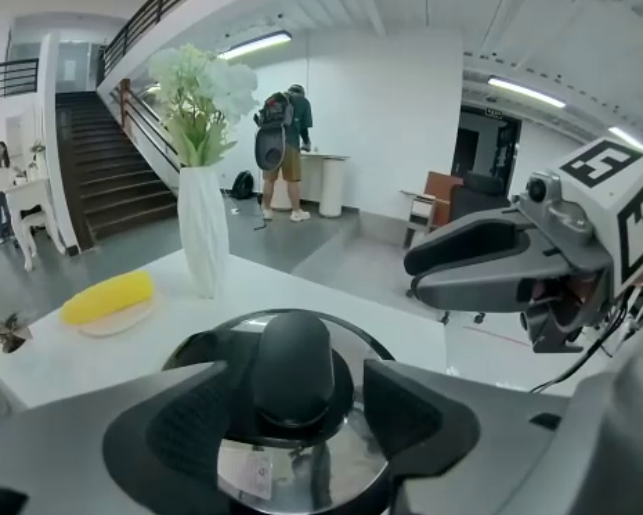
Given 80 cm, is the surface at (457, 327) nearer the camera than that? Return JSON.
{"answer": false}
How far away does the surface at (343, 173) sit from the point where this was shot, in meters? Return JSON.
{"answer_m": 2.430}
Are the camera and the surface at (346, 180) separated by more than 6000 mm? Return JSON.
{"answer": false}
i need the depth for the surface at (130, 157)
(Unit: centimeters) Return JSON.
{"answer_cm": 218.6}
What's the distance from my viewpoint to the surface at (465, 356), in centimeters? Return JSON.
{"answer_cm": 120.0}
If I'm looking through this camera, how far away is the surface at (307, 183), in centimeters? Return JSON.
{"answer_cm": 296.2}
